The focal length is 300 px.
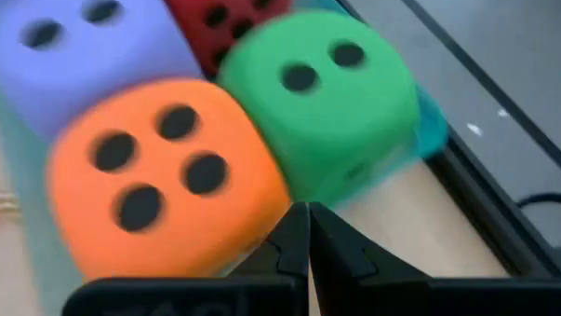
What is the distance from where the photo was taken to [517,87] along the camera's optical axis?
134.6 centimetres

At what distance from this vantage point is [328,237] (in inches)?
3.14

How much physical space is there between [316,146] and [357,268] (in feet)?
0.229

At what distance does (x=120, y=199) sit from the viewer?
115 mm

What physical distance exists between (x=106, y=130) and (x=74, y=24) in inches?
2.43

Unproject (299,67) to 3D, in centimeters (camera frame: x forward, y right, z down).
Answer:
(14.3, 0.8, -4.1)

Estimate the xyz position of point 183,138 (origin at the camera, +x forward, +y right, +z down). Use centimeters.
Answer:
(12.7, -4.0, -0.8)

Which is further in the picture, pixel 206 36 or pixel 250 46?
pixel 206 36

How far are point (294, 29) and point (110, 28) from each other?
87 mm

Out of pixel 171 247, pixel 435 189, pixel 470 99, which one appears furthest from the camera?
pixel 470 99

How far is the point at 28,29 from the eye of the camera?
14.7 cm

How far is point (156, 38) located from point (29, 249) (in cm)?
15.7

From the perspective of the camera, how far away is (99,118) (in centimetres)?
12.9

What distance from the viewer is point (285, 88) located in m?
0.137

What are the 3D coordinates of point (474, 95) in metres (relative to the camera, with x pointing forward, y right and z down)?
(1.247, 0.774, -0.248)

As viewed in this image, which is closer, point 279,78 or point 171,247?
point 171,247

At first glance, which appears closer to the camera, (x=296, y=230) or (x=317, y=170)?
(x=296, y=230)

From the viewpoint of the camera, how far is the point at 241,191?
0.116 meters

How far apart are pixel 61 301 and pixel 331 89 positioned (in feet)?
0.639

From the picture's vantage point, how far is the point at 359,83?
5.46 inches

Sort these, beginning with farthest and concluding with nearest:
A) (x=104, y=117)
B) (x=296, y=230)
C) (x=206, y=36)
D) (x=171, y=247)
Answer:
(x=206, y=36) > (x=104, y=117) > (x=171, y=247) > (x=296, y=230)

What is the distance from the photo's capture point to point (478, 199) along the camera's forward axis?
0.708ft

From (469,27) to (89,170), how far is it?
1791 mm
